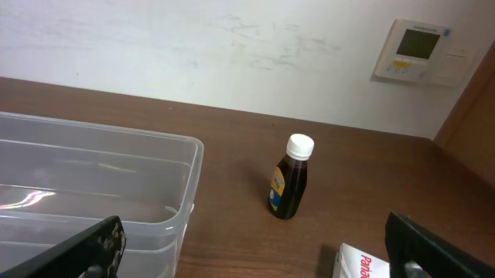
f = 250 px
Q: Closer to the gripper's fingertips: the white cap near (302,143) or the container near (87,172)?
A: The white cap
Q: How should the gripper move sideways to get away from the dark bottle near (289,178): to the left or to the right?
A: Left
